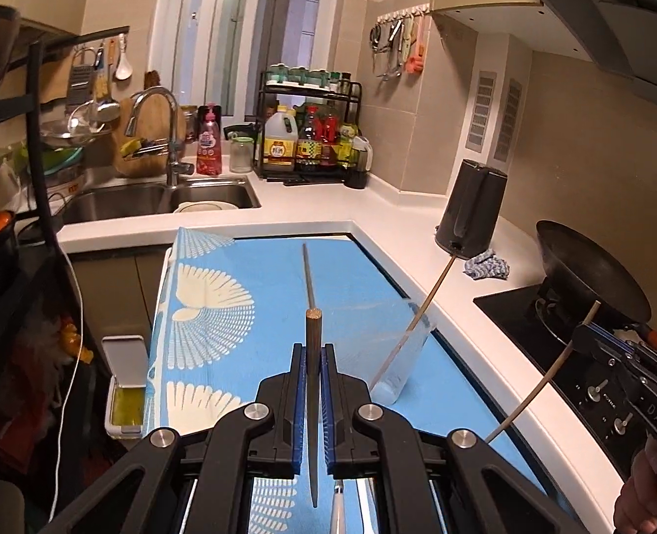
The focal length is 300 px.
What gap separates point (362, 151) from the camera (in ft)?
3.468

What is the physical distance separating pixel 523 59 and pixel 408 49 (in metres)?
0.417

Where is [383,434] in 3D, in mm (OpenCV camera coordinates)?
(14, 42, 68)

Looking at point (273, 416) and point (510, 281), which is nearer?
point (273, 416)

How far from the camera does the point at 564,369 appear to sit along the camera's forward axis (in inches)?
16.21

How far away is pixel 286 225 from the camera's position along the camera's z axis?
2.509 feet

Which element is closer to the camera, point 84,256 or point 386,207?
point 84,256

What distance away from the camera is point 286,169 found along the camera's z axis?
1090 mm

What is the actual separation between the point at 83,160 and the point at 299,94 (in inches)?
35.04

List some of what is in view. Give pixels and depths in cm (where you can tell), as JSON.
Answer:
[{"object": "black kettle", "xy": [474, 207], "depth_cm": 65.5}, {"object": "blue rag", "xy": [485, 267], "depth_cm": 67.9}, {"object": "sink", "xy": [157, 196], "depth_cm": 94.1}, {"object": "condiment rack", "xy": [308, 129], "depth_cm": 105.8}, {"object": "wok", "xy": [590, 271]}, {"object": "dark chopstick", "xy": [307, 271]}]

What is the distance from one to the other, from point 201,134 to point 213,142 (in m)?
0.058

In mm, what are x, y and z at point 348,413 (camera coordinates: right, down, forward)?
(6, 42, 79)

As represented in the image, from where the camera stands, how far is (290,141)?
1.041 meters

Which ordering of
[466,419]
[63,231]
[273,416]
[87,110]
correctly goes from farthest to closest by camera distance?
1. [87,110]
2. [63,231]
3. [466,419]
4. [273,416]

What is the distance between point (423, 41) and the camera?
28.46 inches

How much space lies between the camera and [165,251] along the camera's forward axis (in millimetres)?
680

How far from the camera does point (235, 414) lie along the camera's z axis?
0.240 ft

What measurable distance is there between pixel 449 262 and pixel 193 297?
552 millimetres
